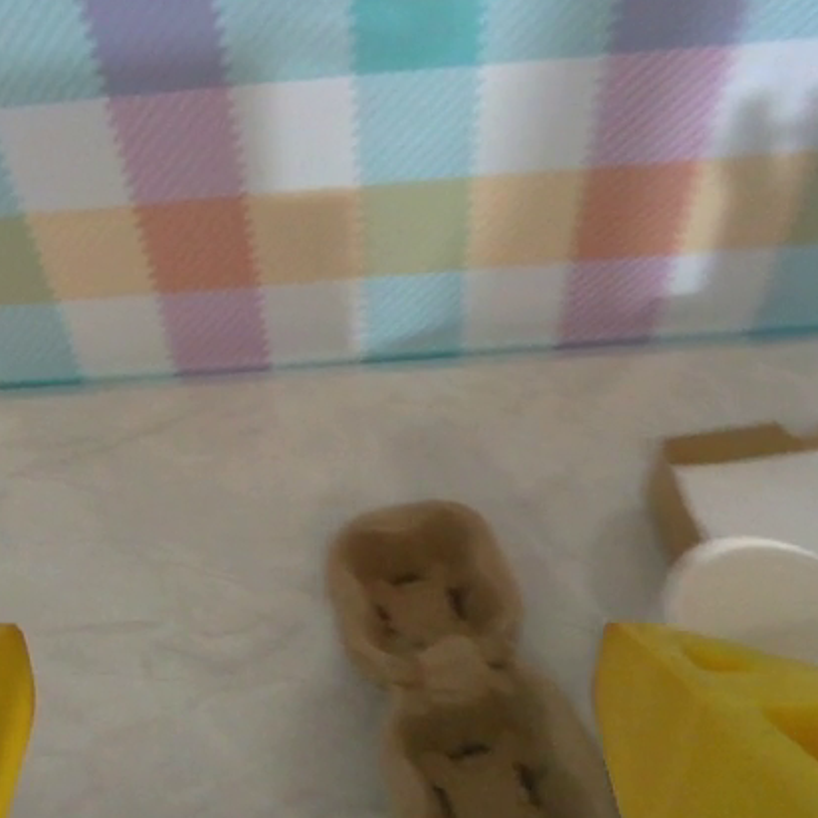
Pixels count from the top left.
| TCP to the brown cup carrier at x=446, y=667 along tool axis | 24.2cm |
| lateral and vertical end effector move to the brown cup carrier at x=446, y=667 | 7.7cm to the right, 25.8cm down |
